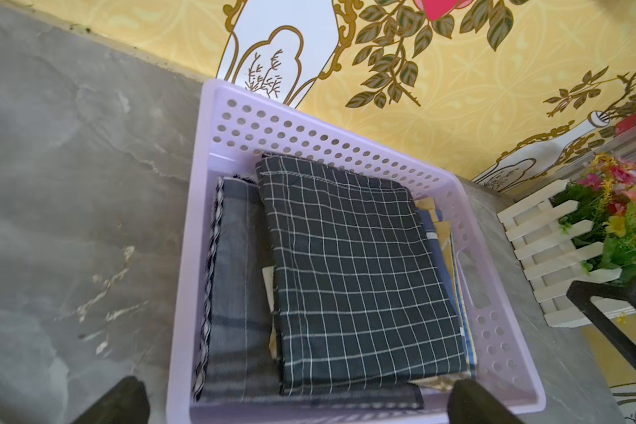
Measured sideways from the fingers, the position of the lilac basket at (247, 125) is 45mm to the left.
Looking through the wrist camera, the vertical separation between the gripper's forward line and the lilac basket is 19mm up.
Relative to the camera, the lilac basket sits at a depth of 318mm.
